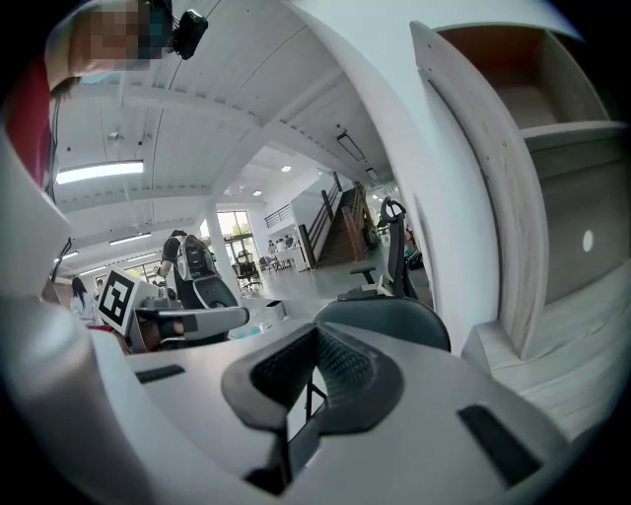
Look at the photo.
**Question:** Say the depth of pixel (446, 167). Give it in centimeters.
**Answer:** 20.1cm from the camera.

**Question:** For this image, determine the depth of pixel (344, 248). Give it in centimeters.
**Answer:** Around 364.3cm.

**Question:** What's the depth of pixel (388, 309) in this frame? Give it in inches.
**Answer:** I'd say 13.3in.

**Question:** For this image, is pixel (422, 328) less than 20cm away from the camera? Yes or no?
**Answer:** no

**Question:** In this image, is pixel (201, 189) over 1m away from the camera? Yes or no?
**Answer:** yes

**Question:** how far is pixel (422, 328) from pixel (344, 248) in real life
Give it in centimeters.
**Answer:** Just about 341.6cm.

